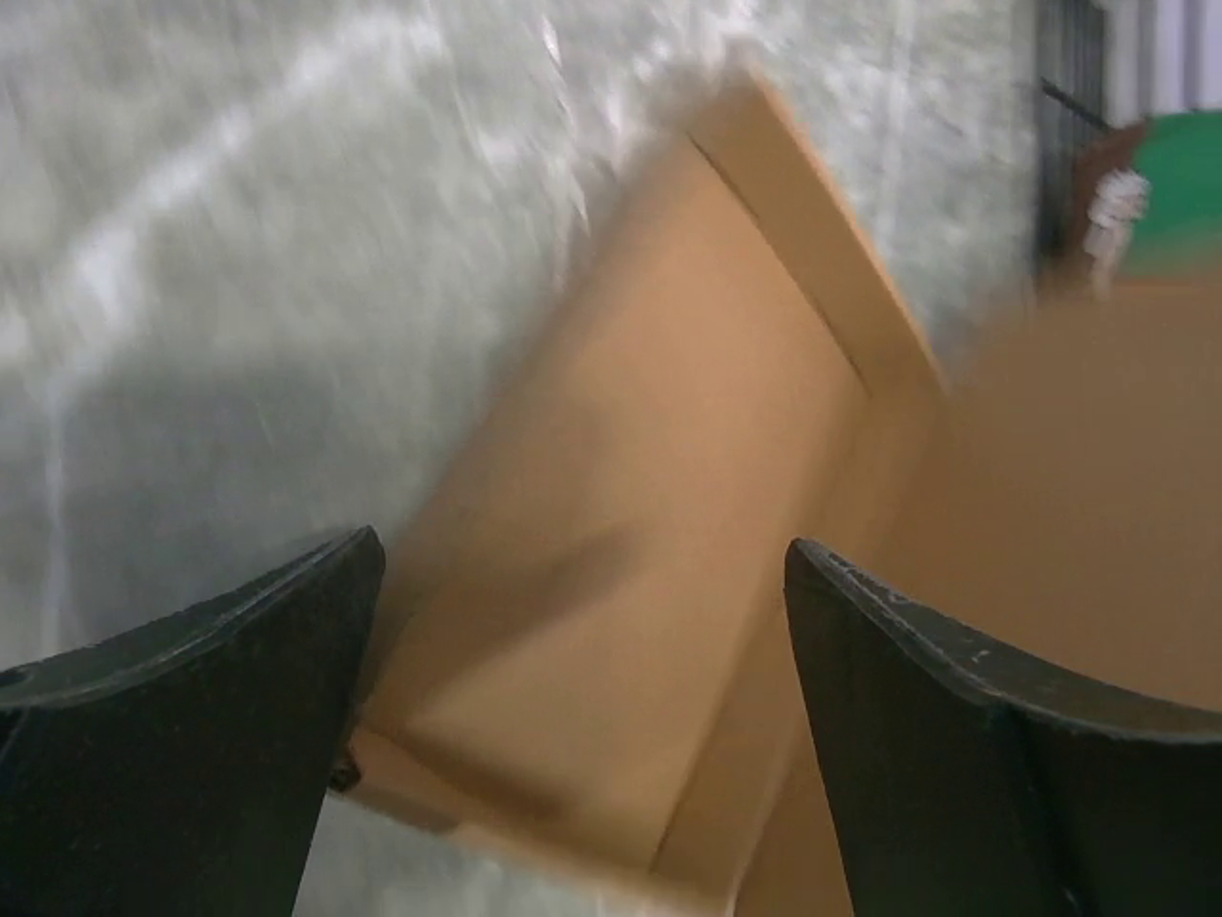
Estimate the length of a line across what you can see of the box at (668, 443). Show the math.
Actual span ≈ 23.0 cm
Endpoints: (591, 879), (731, 89)
Span in pixels = √((731 − 591)² + (879 − 89)²) = 802 px
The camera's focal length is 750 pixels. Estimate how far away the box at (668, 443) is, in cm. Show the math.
Depth = focal length × actual span ÷ span in pixels = 750 × 23.0 ÷ 802 = 21.5 cm
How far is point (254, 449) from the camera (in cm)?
14.9
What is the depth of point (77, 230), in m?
0.128
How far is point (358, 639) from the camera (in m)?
0.138
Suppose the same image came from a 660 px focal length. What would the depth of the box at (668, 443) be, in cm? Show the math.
Depth = focal length × actual span ÷ span in pixels = 660 × 23.0 ÷ 802 = 18.9 cm
